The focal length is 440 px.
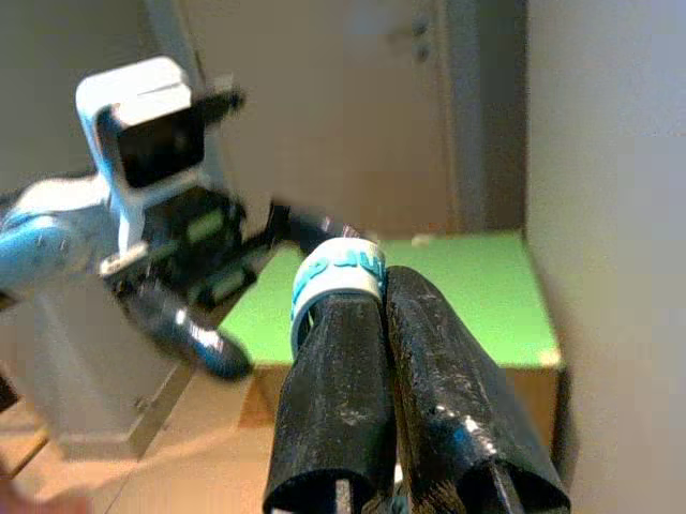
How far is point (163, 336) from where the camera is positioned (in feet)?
0.541

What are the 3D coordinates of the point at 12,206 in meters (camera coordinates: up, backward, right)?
(0.031, -0.257, -0.198)

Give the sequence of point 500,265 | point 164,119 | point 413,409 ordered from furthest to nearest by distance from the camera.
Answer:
point 500,265
point 164,119
point 413,409

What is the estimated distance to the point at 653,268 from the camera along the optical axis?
0.410 m

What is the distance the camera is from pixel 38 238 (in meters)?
0.247

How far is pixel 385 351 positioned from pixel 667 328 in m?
0.436

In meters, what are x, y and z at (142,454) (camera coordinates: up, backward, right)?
(-0.553, -1.202, -0.559)

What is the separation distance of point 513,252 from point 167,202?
0.801 metres

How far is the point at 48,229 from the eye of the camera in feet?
0.811

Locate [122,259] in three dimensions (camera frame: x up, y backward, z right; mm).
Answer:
(-1, -191, -98)

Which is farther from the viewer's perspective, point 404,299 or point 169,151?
point 169,151

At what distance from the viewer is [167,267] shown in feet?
0.655

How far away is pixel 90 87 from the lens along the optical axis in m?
0.176

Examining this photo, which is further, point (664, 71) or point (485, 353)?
point (664, 71)

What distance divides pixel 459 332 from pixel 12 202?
293mm

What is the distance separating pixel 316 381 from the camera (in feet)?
0.201

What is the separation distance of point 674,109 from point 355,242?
0.395 metres

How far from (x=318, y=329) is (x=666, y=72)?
0.435m

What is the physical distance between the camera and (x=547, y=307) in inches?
30.36

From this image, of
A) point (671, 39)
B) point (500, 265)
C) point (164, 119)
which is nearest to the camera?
point (164, 119)

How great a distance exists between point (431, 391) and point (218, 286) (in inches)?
6.96

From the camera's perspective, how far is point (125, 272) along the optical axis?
0.190 metres

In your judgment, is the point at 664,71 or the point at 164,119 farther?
the point at 664,71
